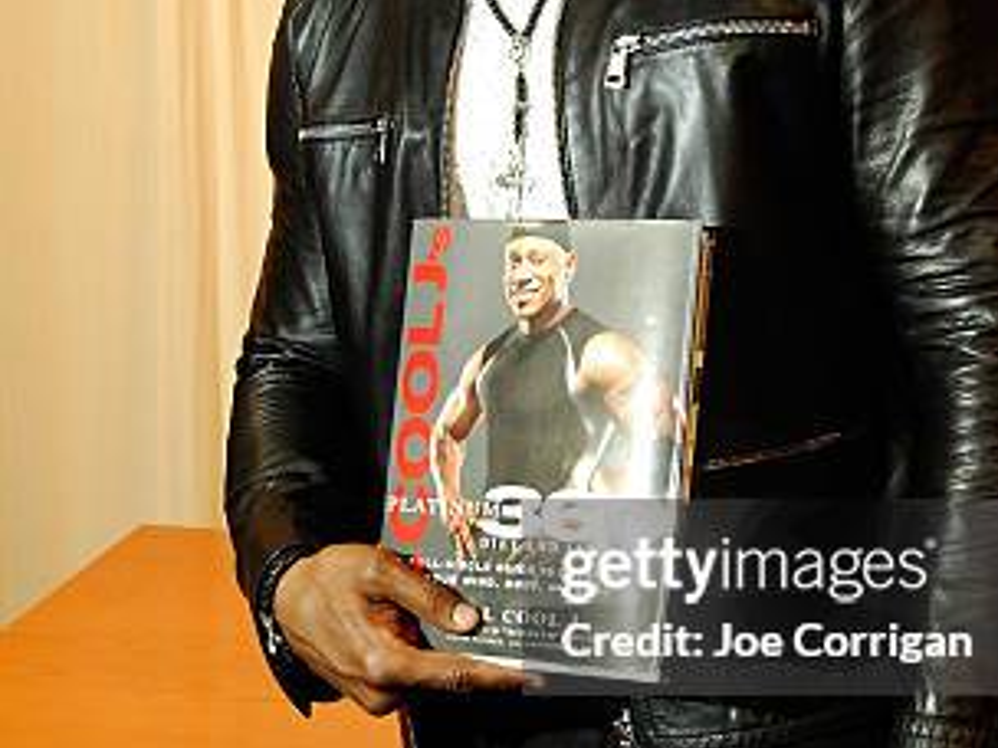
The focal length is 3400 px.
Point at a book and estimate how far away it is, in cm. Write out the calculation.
Pixel: (546, 431)
Opposite edges: (540, 670), (556, 221)
Size in the image = √((556 − 540)² + (670 − 221)²) = 449 px
Physical size ≈ 24.9 cm
Distance from the camera = focal length × physical size ÷ size in the image = 3400 × 24.9 ÷ 449 = 188.6 cm
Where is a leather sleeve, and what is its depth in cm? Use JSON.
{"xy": [970, 270], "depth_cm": 184.8}
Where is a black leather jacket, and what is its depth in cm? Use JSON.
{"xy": [759, 129], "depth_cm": 188.8}
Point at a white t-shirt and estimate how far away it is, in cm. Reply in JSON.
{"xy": [497, 67], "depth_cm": 196.5}
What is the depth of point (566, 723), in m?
1.96
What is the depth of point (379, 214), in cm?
201.3
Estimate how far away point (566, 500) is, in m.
1.88
